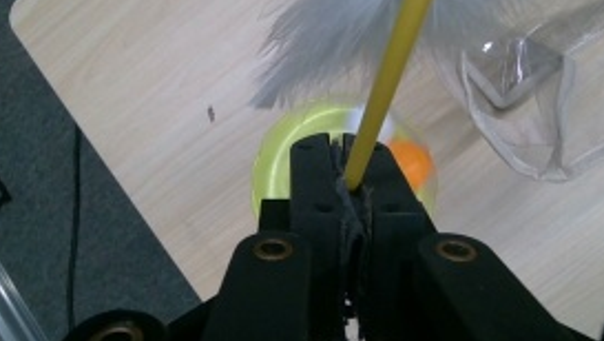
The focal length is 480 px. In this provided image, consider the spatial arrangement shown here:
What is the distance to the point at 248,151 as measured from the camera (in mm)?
442

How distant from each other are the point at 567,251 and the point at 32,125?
114.8 cm

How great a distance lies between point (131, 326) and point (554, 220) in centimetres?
42.6

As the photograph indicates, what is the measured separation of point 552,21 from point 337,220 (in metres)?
0.41

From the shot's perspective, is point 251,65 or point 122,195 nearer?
point 251,65

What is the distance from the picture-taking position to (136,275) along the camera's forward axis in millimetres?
1107

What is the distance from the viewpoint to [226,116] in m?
0.44

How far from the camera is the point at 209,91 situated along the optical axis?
0.45 m

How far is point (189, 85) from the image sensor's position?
1.469ft

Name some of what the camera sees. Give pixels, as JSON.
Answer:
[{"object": "toy", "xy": [279, 169]}, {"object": "thin yellow wire", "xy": [401, 23]}]

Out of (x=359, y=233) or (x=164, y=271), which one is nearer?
(x=359, y=233)

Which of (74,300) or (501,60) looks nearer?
(501,60)

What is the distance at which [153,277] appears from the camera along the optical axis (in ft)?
3.62

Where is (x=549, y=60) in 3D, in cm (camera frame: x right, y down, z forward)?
(21.1, -9.4, 40.7)

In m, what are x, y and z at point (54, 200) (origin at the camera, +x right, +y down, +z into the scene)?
(-0.589, 0.071, 1.126)

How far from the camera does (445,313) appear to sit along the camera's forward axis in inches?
2.55

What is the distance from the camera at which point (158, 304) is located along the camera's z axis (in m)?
1.10

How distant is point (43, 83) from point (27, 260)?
426 mm
